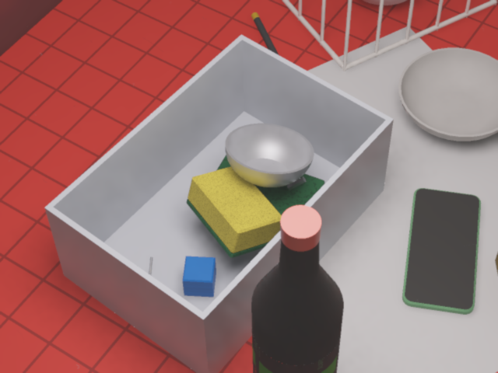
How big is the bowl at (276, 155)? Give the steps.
Actual size ~ 9.2 cm
Edges: (226, 155), (313, 155)
Size in pixels = 313 - 226 = 87 px
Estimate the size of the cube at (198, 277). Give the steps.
Actual size ~ 4.1 cm
Edges: (198, 296), (200, 256)
Size in pixels = sqrt((200 - 198)**2 + (296 - 256)**2) = 40 px
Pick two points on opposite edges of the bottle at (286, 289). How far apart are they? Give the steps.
Actual size ~ 6.8 cm
Edges: (255, 289), (339, 289)
Size in pixels = 339 - 255 = 84 px
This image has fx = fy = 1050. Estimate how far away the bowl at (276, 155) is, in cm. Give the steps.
Depth = focal length * actual size / size in pixels = 1050 * 9.2 / 87 = 111.0 cm
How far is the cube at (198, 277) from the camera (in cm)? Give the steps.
Depth = focal length * actual size / size in pixels = 1050 * 4.1 / 40 = 107.6 cm
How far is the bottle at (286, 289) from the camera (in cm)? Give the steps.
Depth = focal length * actual size / size in pixels = 1050 * 6.8 / 84 = 85.0 cm
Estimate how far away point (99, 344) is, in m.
1.052
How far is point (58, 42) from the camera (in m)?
1.316
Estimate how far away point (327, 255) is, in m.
1.113
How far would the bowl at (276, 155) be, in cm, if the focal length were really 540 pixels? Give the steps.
Depth = focal length * actual size / size in pixels = 540 * 9.2 / 87 = 57.1 cm
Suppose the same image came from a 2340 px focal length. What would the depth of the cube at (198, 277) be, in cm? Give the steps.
Depth = focal length * actual size / size in pixels = 2340 * 4.1 / 40 = 239.8 cm
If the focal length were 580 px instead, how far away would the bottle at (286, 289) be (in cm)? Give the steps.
Depth = focal length * actual size / size in pixels = 580 * 6.8 / 84 = 47.0 cm
